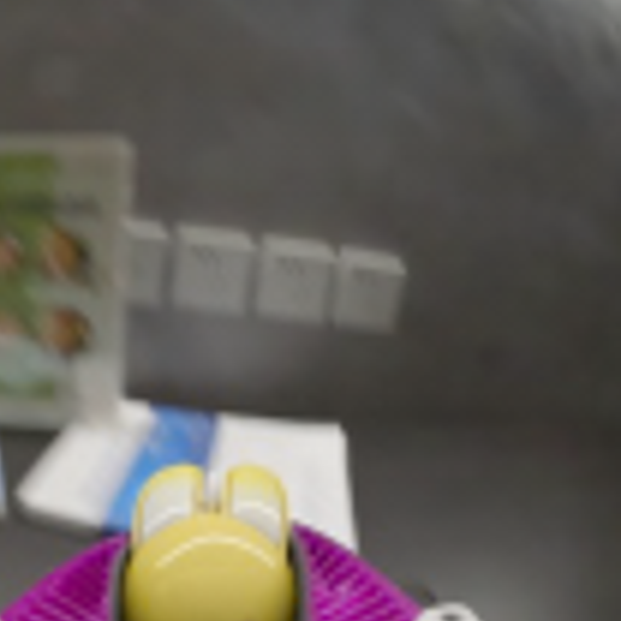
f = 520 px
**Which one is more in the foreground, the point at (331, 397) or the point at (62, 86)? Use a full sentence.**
In the comparison between the point at (331, 397) and the point at (62, 86), the closer to the camera is the point at (62, 86).

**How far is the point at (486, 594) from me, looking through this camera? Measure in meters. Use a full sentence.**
The point at (486, 594) lies at roughly 0.428 m from the camera.

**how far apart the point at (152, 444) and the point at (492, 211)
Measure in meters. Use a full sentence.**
distance from the point at (152, 444) to the point at (492, 211) is roughly 0.552 m

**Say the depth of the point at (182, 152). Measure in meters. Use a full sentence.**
The point at (182, 152) lies at roughly 0.571 m from the camera.

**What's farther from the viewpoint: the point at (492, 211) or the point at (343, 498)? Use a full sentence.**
Looking at the point at (492, 211) and the point at (343, 498), the one further back is the point at (492, 211).

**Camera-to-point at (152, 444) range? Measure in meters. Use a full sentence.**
By my estimate, the point at (152, 444) is 0.519 m from the camera.

